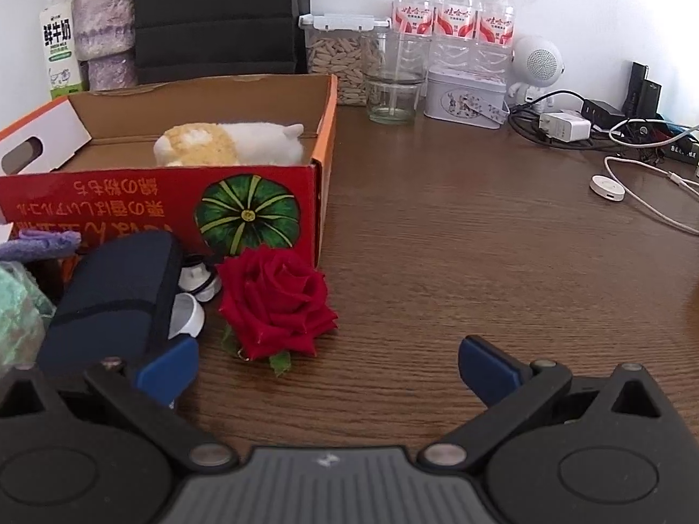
The estimated width of the red rose located at (x=273, y=304) is 0.050 meters.
In camera coordinates, the purple cloth has a depth of 0.166 meters.
The camera is separated from the red rose located at (x=273, y=304) by 0.180 meters.
